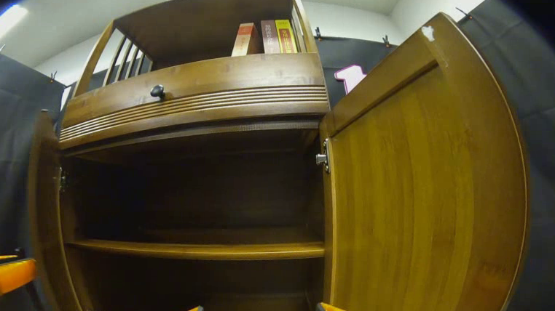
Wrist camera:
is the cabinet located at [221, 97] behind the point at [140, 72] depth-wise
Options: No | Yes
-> No
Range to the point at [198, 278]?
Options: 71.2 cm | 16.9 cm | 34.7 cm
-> 71.2 cm
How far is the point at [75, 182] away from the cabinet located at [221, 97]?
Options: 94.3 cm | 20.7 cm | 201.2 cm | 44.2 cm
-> 44.2 cm
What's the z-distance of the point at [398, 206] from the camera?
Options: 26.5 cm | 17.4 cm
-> 17.4 cm
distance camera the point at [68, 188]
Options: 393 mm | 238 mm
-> 393 mm
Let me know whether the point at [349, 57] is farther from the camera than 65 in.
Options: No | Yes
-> No
